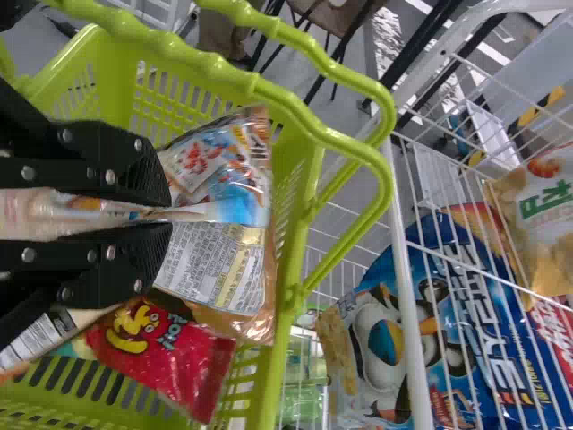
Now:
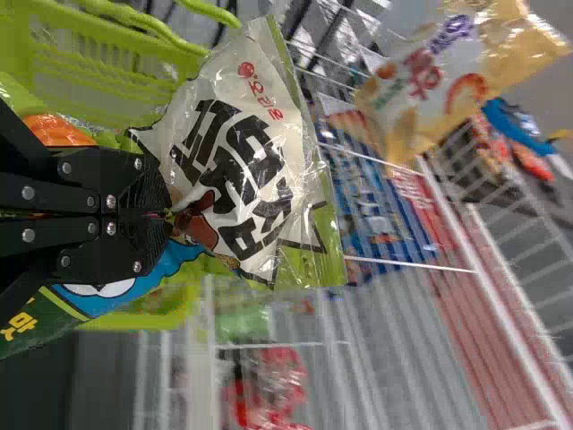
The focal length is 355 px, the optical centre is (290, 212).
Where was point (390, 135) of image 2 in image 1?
[541, 257]
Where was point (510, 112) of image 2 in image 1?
out of view
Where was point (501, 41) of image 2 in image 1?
out of view
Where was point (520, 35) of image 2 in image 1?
out of view
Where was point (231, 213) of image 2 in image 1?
out of view
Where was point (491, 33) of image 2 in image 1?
out of view
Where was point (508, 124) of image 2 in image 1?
out of view
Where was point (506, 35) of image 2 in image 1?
out of view
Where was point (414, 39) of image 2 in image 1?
out of view
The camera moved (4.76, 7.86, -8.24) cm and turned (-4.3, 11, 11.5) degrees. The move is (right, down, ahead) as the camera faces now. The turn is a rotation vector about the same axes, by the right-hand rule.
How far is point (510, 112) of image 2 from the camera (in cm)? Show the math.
Same point in image 1: out of view, so can't triangulate
Depth by eye ≈ 151.7 cm
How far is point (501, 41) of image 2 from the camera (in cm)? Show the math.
Same point in image 1: out of view, so can't triangulate
Depth by eye ≈ 39.3 cm
